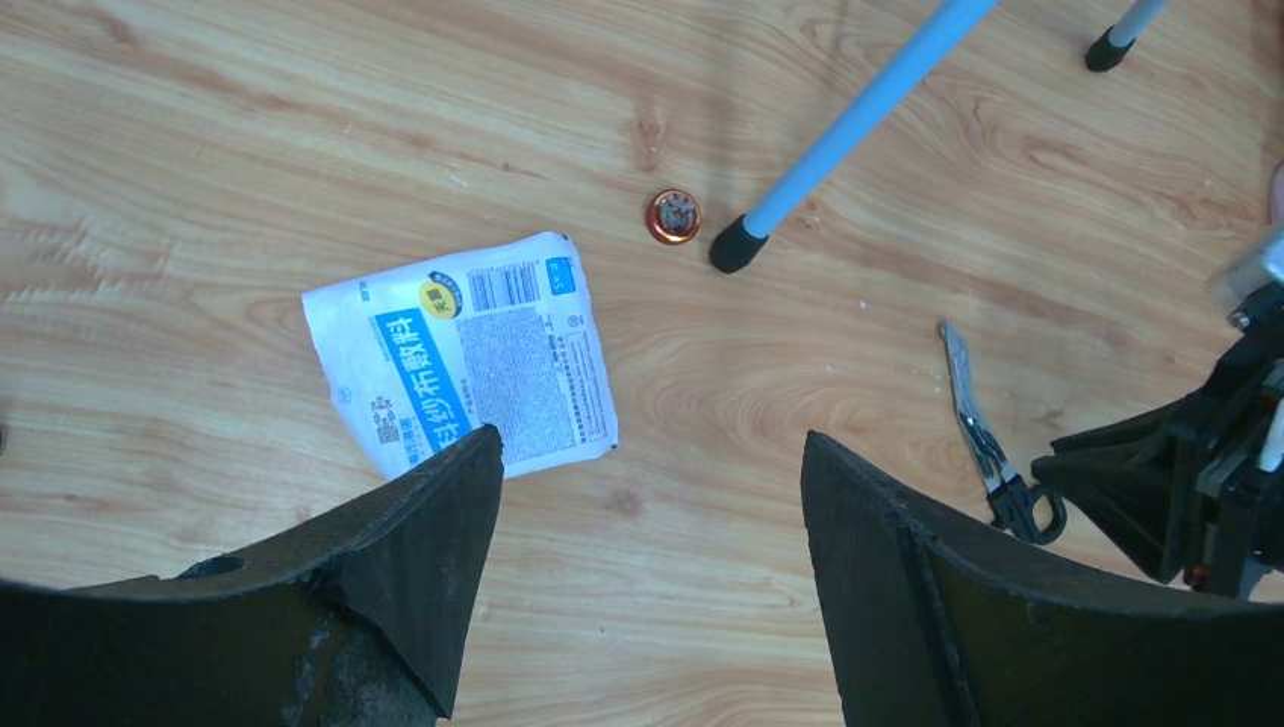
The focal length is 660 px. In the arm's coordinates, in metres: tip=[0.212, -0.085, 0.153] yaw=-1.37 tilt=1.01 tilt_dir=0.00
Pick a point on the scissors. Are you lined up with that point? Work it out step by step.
Scissors: pixel (1013, 499)
Going straight down, the gripper lands at: (550, 437)
Error right in the image ≈ 0.265 m
Error up in the image ≈ -0.033 m
Image right, in the arm's axes = (cos(yaw), sin(yaw)) = (cos(-1.37), sin(-1.37)) = (0.199, -0.980)
Image up, in the arm's axes = (-sin(yaw), cos(yaw)) = (0.980, 0.199)
Move = error right × image right + error up × image up = 0.265 × (0.199, -0.980) + (-0.033) × (0.980, 0.199) = (0.020, -0.266) m
New position = tip + move = (0.212, -0.085) + (0.020, -0.266) = (0.232, -0.351) m
Length of the move = √(0.020² + (-0.266)²) = 0.267 m
Lined up (within 0.02 m)? 0.267 ≥ 0.02, so no
